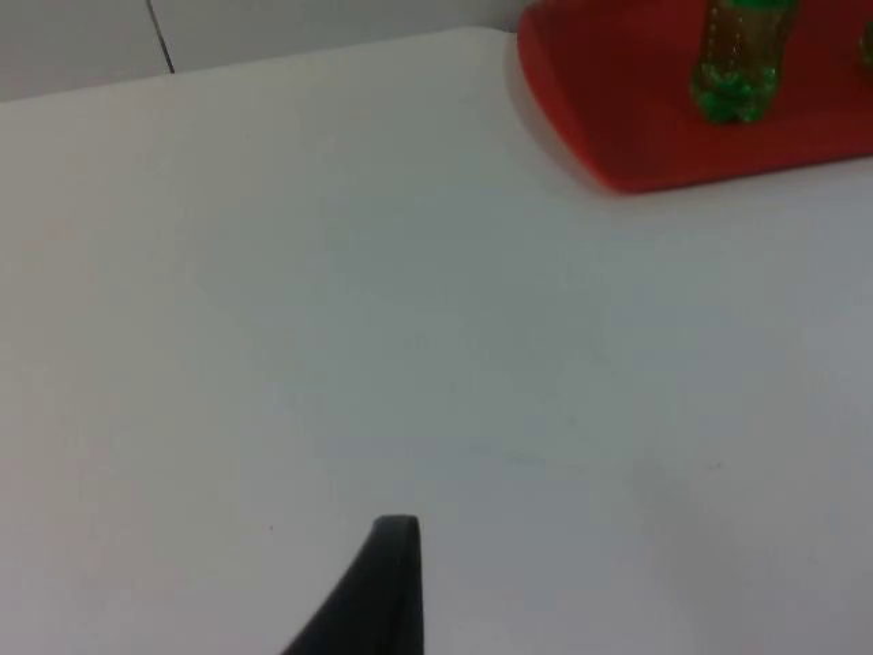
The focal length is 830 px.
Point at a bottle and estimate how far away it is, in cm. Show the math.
Position in the image: (738, 68)
Endpoints: (700, 49), (780, 67)
Apparent size = sqrt((780 - 700)**2 + (67 - 49)**2) = 82 px
Actual size ~ 5.9 cm
Distance from the camera = focal length * actual size / apparent size = 830 * 5.9 / 82 = 59.7 cm
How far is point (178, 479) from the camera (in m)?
0.466
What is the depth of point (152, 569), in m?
0.432
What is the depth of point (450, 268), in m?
0.563
